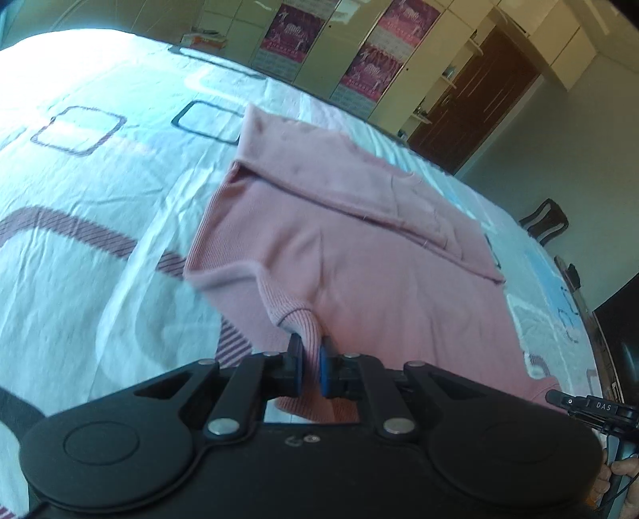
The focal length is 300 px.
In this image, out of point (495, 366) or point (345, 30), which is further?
point (345, 30)

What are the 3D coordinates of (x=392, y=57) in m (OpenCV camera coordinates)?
(0.693, -1.831, 2.001)

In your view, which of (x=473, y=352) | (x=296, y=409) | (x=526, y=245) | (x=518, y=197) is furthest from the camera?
(x=518, y=197)

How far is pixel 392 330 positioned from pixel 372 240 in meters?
0.125

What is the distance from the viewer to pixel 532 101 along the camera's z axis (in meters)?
2.415

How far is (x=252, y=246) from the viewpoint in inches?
10.26

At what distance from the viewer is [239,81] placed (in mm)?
506

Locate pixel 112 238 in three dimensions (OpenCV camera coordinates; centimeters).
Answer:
(-15.9, -2.5, 19.6)

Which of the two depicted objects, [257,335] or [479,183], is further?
[479,183]

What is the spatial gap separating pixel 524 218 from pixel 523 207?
0.423 feet

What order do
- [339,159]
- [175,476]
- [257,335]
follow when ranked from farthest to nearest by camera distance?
1. [339,159]
2. [257,335]
3. [175,476]

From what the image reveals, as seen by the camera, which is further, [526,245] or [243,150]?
[526,245]

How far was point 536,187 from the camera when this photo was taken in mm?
2349

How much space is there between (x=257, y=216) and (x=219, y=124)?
19.5 centimetres

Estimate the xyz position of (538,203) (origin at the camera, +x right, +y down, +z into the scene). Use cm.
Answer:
(229.4, -67.7, 229.6)

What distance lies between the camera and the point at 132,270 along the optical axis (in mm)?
193

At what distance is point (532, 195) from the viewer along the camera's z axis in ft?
7.826

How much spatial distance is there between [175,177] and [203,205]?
48 mm

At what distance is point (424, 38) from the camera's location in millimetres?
1824

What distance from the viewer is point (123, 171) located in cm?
24.1

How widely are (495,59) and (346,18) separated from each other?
184.6 centimetres

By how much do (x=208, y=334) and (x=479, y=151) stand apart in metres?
4.010

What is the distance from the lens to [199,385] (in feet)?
0.258
